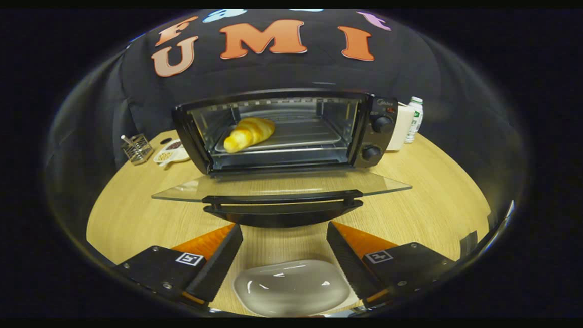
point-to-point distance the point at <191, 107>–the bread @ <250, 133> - 12.1 centimeters
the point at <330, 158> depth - 31.4 centimeters
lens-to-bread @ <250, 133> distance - 29.1 centimeters
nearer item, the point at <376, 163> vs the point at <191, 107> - The point at <191, 107>
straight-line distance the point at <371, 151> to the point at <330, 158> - 8.5 centimeters
